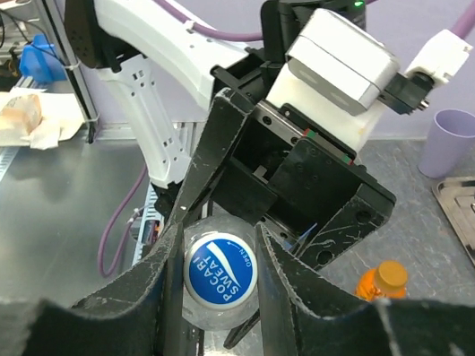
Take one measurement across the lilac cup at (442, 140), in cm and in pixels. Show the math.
True size ≈ 8.2 cm
Opposite edges: (429, 130), (464, 156)
Apparent size = √((464 − 429)² + (156 − 130)²) = 44 px
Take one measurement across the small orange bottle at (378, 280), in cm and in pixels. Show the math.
True size ≈ 7.1 cm
Opposite edges: (358, 282), (407, 278)
Apparent size = √((407 − 358)² + (282 − 278)²) = 49 px
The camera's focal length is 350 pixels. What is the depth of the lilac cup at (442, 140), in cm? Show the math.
Depth = focal length × true size ÷ apparent size = 350 × 8.2 ÷ 44 = 65.2 cm
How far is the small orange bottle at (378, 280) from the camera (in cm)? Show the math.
Depth = focal length × true size ÷ apparent size = 350 × 7.1 ÷ 49 = 50.7 cm
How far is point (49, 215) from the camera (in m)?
0.700
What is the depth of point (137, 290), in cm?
8.1
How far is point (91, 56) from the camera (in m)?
0.425
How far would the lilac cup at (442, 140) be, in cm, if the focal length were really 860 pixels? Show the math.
Depth = focal length × true size ÷ apparent size = 860 × 8.2 ÷ 44 = 160.3 cm
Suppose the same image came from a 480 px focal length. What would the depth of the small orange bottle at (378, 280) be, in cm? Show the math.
Depth = focal length × true size ÷ apparent size = 480 × 7.1 ÷ 49 = 69.6 cm
